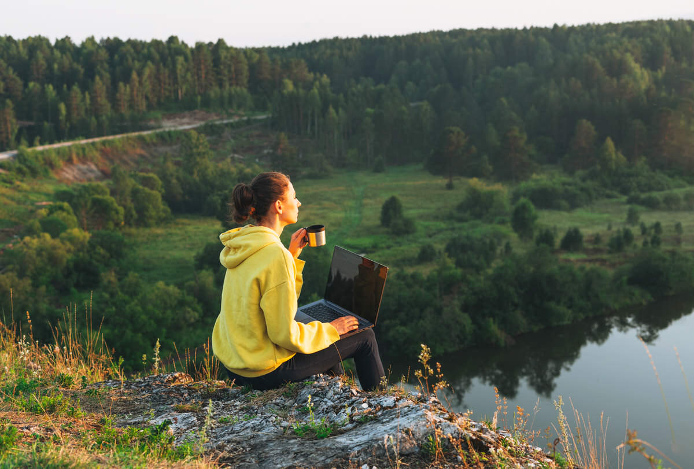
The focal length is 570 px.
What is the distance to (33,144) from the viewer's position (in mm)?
61375

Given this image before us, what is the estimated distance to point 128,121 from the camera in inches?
2616

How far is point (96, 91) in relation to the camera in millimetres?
65625

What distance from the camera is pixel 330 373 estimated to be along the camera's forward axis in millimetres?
3994

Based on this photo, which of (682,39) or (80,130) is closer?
(80,130)

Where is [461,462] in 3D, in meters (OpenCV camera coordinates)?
(0.55, 1.10, 2.75)

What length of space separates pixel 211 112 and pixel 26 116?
21.0 m

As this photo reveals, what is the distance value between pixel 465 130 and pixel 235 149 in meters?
26.5

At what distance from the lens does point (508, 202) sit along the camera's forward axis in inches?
1855

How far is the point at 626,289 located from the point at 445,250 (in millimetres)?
10533

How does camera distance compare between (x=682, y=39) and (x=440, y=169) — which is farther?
(x=682, y=39)

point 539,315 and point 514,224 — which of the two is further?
point 514,224

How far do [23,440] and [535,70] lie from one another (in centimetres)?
8321

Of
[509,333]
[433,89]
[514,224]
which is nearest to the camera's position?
[509,333]

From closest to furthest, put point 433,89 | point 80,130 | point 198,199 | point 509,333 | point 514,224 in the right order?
point 509,333, point 514,224, point 198,199, point 80,130, point 433,89

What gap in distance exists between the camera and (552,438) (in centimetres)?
947

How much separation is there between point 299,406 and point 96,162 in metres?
56.4

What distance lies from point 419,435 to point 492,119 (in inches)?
2628

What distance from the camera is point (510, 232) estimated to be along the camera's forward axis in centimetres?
4147

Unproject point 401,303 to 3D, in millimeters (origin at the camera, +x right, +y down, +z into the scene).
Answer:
(2715, 3456, 28734)

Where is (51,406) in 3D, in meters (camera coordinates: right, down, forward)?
(-1.84, 1.07, 3.57)

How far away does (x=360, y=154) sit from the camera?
65.6 meters

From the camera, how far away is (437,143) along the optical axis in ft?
200
